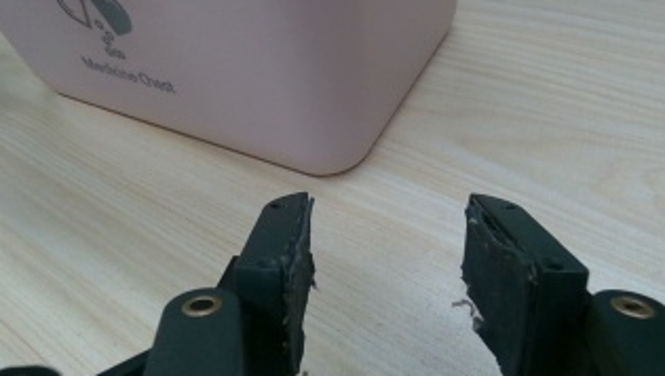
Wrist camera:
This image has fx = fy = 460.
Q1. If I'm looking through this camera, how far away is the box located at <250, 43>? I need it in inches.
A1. It's about 6.1 inches away.

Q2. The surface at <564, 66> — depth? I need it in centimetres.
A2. I'd say 23.1 centimetres.

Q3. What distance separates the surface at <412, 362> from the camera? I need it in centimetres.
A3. The surface at <412, 362> sits about 14.3 centimetres away.

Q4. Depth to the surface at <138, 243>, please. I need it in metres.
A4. Approximately 0.187 metres.

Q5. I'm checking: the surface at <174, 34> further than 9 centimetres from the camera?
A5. yes

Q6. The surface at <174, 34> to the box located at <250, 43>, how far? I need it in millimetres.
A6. It's about 35 millimetres.

